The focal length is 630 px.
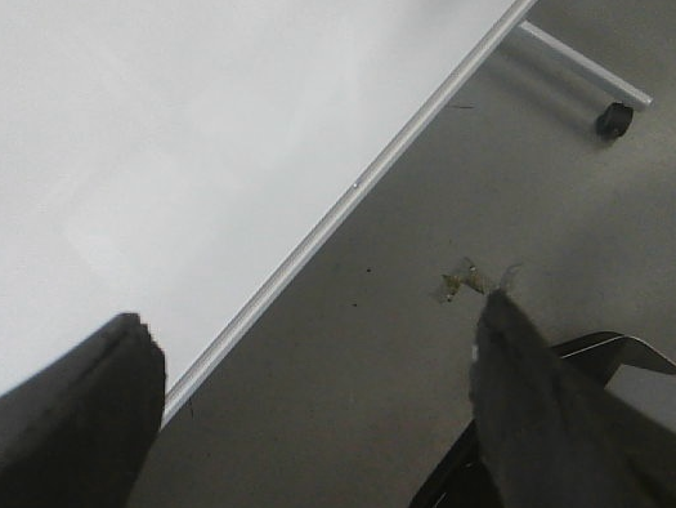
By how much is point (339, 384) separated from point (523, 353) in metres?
1.014

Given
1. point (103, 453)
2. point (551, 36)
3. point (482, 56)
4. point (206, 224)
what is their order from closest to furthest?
point (103, 453) → point (206, 224) → point (482, 56) → point (551, 36)

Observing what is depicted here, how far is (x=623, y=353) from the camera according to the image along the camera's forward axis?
95.3 cm

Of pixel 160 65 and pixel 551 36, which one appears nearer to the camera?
pixel 160 65

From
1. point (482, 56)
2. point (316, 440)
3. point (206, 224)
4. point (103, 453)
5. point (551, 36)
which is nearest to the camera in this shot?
point (103, 453)

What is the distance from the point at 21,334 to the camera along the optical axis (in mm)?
339

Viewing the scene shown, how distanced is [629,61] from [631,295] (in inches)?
18.46

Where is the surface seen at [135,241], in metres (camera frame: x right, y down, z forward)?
(-0.117, -0.007, 0.362)

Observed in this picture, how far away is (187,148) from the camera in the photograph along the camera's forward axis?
1.179ft

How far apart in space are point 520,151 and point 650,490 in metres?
1.189

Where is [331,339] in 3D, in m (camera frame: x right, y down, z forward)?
(-0.011, 0.148, 1.108)

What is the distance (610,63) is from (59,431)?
4.428 feet

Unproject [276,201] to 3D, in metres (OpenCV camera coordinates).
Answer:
(-0.042, -0.035, 0.422)

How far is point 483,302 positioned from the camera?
112.0 cm

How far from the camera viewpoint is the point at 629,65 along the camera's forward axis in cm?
123.9

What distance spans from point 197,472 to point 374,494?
11.34 inches

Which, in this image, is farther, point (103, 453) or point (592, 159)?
point (592, 159)

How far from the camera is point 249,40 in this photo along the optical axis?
35.7 cm

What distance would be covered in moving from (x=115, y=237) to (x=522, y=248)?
2.996 feet

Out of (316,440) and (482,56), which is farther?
(316,440)

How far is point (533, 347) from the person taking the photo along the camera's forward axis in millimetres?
97

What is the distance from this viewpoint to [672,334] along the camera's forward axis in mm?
1093

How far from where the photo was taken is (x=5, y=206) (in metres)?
0.306
